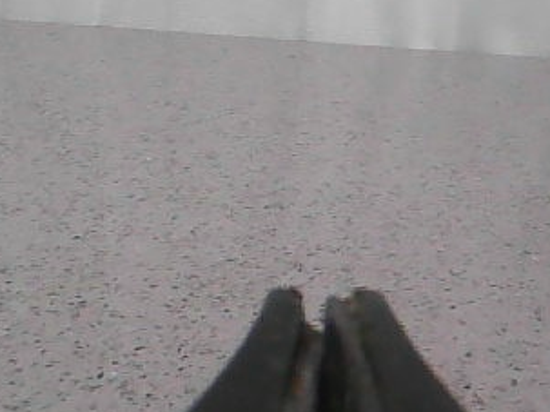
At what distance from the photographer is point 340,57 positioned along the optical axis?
0.717m

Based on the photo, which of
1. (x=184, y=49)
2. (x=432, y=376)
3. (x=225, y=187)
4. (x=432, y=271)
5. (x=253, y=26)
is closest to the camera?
(x=432, y=376)

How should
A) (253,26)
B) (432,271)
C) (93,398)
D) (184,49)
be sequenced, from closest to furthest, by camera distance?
(93,398) < (432,271) < (184,49) < (253,26)

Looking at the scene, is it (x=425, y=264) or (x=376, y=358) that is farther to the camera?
(x=425, y=264)

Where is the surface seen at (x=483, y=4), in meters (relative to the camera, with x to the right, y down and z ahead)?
(0.177, -0.171, 0.737)

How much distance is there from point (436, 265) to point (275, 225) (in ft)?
0.254

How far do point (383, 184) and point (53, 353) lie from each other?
206 mm

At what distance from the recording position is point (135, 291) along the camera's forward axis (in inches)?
13.63

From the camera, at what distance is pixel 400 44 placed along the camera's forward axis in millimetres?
758

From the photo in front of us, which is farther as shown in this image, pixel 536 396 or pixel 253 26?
pixel 253 26

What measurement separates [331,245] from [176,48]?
37.4 centimetres

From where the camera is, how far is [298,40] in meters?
0.765

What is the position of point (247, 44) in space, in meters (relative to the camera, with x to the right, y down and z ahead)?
(-0.023, -0.135, 0.742)

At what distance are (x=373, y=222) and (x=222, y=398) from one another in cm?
32.5

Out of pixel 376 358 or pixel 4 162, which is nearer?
pixel 376 358

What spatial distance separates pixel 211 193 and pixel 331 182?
0.062m

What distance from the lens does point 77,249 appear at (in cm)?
37.7

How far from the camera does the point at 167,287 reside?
350 millimetres

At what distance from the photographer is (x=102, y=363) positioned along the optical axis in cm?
30.1

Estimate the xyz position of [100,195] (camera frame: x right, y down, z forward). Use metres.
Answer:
(-0.083, -0.006, 0.433)

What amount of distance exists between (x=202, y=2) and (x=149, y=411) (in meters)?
0.536

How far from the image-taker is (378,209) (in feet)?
1.397

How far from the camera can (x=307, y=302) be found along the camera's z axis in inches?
13.49
